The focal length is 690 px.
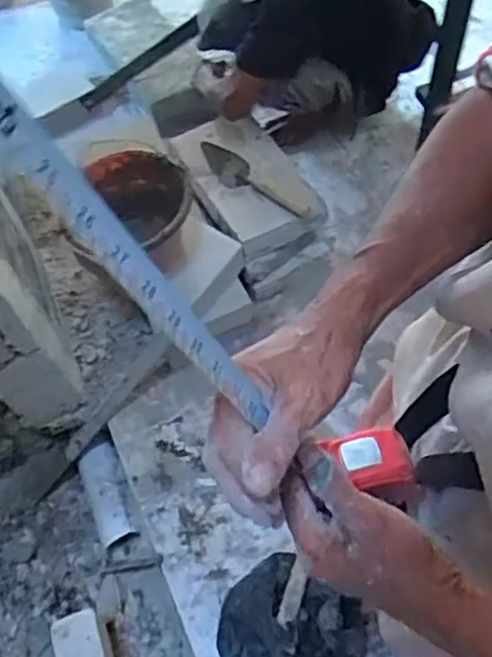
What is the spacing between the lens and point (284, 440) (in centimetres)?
38.4

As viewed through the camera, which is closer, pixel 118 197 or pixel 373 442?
pixel 373 442

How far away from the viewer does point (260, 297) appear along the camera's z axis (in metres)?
1.529

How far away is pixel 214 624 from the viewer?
4.298 feet

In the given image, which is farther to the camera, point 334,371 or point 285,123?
point 285,123

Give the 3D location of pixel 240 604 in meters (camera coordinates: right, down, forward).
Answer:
(-0.009, 0.463, 1.221)

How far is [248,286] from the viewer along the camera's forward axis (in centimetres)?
150.1

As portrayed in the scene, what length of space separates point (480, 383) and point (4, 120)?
0.903 feet

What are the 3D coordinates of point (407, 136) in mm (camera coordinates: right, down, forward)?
(430, -512, 1786)

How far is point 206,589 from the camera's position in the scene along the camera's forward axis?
4.352ft

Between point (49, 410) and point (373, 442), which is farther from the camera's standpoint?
point (49, 410)

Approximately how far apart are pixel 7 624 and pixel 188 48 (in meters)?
1.353

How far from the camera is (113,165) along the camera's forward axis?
1.329 m

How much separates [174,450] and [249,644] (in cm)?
41.3

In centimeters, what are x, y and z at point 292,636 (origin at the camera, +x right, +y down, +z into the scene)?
(7.6, 48.7, 115.6)

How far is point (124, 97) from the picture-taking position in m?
1.777

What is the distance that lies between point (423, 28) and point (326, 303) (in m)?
1.488

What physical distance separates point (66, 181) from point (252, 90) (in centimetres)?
123.3

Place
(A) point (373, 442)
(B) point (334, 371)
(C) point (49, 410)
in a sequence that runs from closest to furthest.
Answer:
(B) point (334, 371) < (A) point (373, 442) < (C) point (49, 410)

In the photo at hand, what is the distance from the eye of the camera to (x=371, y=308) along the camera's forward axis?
427 mm

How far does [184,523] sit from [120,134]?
3.400ft

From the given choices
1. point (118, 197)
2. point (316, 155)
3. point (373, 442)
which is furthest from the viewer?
point (316, 155)

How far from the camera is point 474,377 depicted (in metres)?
0.393
